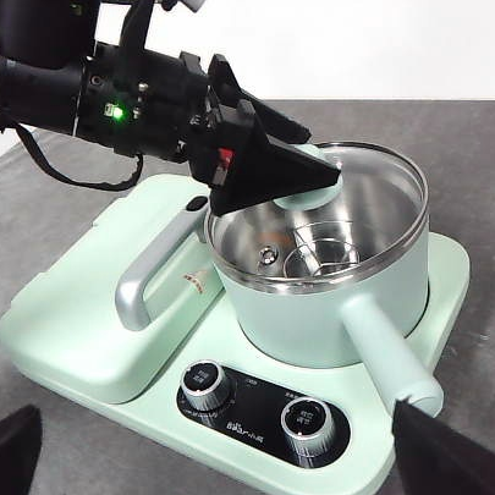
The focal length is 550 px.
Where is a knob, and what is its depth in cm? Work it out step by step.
Location: (306, 418)
Endpoints: (299, 397), (317, 454)
Size in pixels = √((317 - 299)² + (454 - 397)²) = 60 px
True size ≈ 3.8 cm
Depth = focal length · true size / size in pixels = 550 · 3.8 / 60 = 34.8 cm
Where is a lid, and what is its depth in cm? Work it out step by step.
Location: (289, 245)
Endpoints: (234, 279), (415, 166)
Size in pixels = √((415 - 234)² + (279 - 166)²) = 213 px
True size ≈ 15.2 cm
Depth = focal length · true size / size in pixels = 550 · 15.2 / 213 = 39.2 cm
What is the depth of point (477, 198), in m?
0.569
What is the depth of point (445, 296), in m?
0.419
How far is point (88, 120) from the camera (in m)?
0.311
